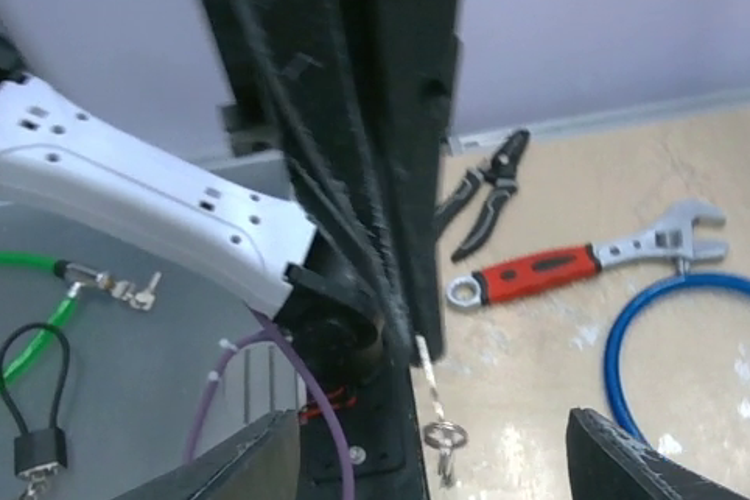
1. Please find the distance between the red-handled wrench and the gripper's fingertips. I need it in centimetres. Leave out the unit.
44
